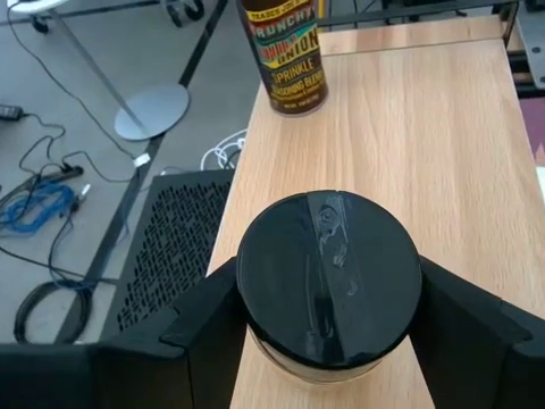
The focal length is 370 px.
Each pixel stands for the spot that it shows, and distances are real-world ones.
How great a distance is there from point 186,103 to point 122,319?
55.89 inches

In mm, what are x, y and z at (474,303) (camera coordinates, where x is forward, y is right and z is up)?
(70, 40, -20)

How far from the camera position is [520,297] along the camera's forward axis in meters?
0.175

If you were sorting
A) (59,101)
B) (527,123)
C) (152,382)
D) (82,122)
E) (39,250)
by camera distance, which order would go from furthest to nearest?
(59,101) > (82,122) > (39,250) > (527,123) > (152,382)

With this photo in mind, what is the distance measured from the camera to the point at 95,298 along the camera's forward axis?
4.497 feet

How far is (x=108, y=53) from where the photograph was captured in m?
2.357

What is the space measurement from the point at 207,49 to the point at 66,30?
29.06 inches

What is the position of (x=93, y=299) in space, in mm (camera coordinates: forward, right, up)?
(1370, -649, -346)

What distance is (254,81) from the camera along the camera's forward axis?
1.842 meters

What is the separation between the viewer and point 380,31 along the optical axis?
1.814ft

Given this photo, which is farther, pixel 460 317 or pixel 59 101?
pixel 59 101

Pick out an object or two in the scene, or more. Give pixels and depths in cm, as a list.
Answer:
- black-lidded jar (328,283): 8.5 cm
- shelf (441,148): 23.5 cm
- yellow-capped bottle (286,57): 25.1 cm

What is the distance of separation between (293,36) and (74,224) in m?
1.624

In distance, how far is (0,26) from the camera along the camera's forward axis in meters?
3.035

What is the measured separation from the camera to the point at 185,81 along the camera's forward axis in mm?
1985

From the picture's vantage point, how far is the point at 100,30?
2.569m

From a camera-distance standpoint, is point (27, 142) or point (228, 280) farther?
point (27, 142)

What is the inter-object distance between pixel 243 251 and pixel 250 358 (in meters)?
0.127
